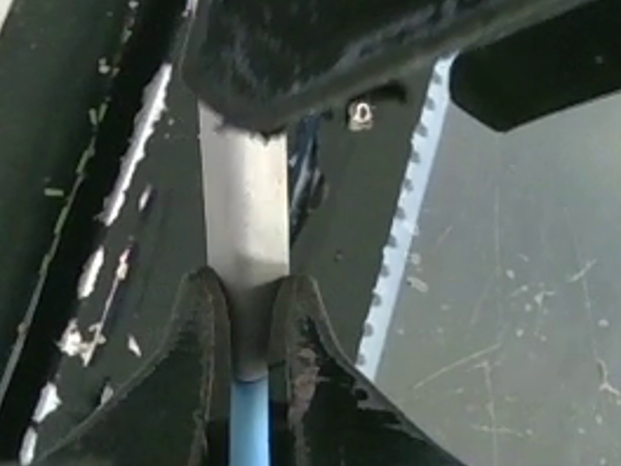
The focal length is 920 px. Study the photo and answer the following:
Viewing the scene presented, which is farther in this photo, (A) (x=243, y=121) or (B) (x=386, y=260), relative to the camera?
(B) (x=386, y=260)

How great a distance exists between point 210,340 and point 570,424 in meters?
0.355

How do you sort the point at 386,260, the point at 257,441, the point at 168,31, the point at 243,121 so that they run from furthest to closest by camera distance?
the point at 386,260, the point at 168,31, the point at 257,441, the point at 243,121

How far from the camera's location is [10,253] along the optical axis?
0.745 ft

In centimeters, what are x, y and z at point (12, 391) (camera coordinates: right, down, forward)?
(-7.5, 4.0, 23.0)

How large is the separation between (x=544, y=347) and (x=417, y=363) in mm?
94

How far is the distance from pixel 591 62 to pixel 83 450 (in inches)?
3.73

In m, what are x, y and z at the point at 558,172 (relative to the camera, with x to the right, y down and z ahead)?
(0.111, -0.027, 0.417)

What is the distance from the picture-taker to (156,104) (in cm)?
24.9

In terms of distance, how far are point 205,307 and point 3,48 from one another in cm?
13.4

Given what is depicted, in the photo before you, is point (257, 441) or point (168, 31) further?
point (168, 31)

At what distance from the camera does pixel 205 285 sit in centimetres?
13.4

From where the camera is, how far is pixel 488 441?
382 mm

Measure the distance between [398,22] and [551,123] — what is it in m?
0.348

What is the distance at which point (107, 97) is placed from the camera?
251 mm

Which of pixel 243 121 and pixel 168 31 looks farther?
pixel 168 31

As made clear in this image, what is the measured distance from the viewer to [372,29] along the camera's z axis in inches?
3.22

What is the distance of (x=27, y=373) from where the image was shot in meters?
0.232

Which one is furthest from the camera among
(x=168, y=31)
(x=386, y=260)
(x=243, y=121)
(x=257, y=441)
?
(x=386, y=260)

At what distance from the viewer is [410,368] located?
34.1 centimetres

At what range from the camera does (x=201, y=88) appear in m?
0.099

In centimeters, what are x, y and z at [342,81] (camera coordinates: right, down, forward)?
(0.3, -1.4, 8.5)
